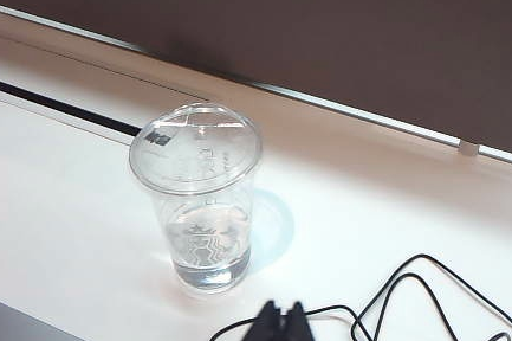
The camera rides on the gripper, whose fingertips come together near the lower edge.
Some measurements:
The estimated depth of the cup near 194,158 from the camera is 38.7 cm.
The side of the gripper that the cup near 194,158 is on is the left.
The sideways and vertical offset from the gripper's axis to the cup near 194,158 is 9.9 cm to the left and 14.6 cm down.
